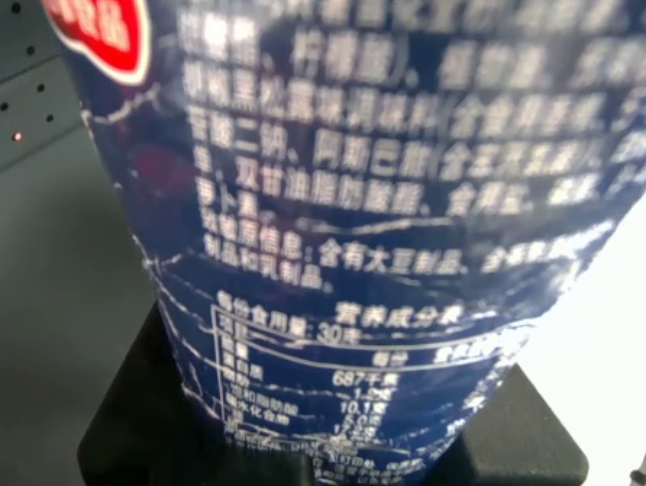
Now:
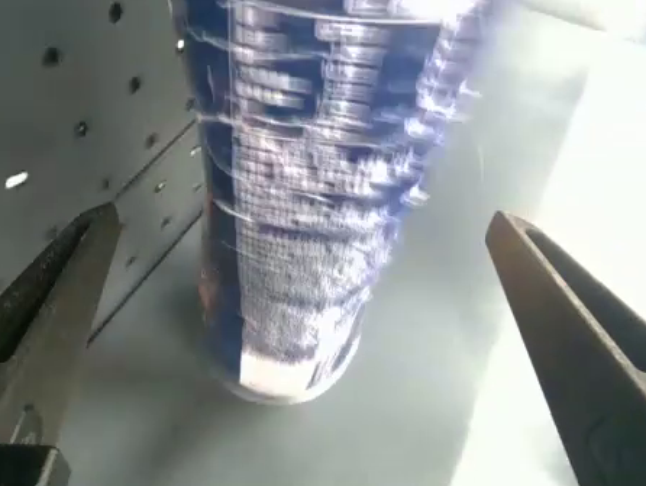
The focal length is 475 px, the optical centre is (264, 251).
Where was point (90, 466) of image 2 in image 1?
[23, 206]
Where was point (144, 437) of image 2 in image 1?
[59, 200]
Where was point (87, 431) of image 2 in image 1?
[26, 190]
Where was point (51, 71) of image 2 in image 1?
out of view
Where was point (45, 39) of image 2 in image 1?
out of view
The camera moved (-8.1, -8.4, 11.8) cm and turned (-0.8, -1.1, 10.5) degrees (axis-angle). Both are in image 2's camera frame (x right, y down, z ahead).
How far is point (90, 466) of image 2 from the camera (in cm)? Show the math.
Match in image 1: (23, 206)
Lens distortion: small
With the camera's turn undone = (23, 206) rotated by (0.8, 1.1, -10.5) degrees = (29, 243)
Disparity in y = 243 - 466 = -223 px
Pixels from centre = 243 - 251 = -8 px
Depth = (focal length · move down - pixels from centre · move ahead) / disparity = (475 · (-8.4) - (-8) · 11.8) / (-223) = (-3990 - (-94.4)) / (-223) = -3895.6 / (-223) = 17.5 cm
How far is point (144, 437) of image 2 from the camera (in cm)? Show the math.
Match in image 1: (59, 200)
Lens distortion: small
With the camera's turn undone = (59, 200) rotated by (0.8, 1.1, -10.5) degrees = (63, 231)
Disparity in y = 231 - 437 = -206 px
Pixels from centre = 231 - 251 = -20 px
Depth = (focal length · move down - pixels from centre · move ahead) / disparity = (475 · (-8.4) - (-20) · 11.8) / (-206) = (-3990 - (-236)) / (-206) = -3754 / (-206) = 18.2 cm
